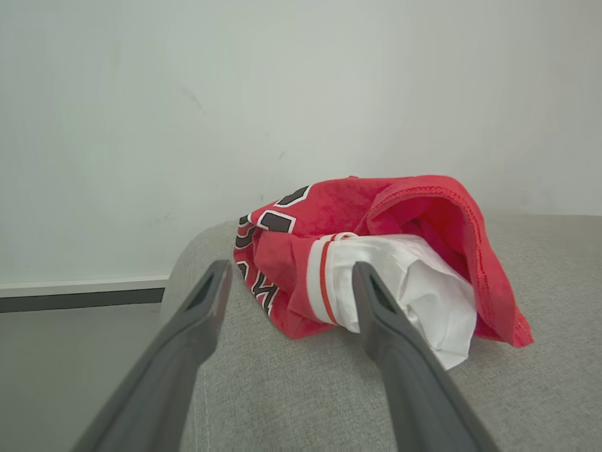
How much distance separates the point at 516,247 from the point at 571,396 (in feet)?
0.67

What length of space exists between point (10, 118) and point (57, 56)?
0.12 m

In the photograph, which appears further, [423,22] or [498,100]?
[498,100]

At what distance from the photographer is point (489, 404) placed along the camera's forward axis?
17.3 cm

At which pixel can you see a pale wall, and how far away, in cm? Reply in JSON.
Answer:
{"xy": [145, 95], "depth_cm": 47.3}

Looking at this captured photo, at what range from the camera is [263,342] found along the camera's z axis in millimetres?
210

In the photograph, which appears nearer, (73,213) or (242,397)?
(242,397)

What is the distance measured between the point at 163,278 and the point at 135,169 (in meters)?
0.24

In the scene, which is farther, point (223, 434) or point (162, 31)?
point (162, 31)

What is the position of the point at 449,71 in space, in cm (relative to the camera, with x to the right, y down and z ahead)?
(27.9, -29.2, 59.9)

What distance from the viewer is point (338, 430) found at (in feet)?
0.52

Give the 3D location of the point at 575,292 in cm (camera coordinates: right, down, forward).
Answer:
(26.3, 6.3, 28.5)

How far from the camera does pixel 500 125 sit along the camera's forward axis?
2.281ft

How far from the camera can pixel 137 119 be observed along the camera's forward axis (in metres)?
0.48

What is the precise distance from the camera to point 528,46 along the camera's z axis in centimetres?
62.1

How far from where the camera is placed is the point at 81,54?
1.394 ft

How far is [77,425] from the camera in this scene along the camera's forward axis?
16.47 inches

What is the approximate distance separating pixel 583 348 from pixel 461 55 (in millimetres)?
558
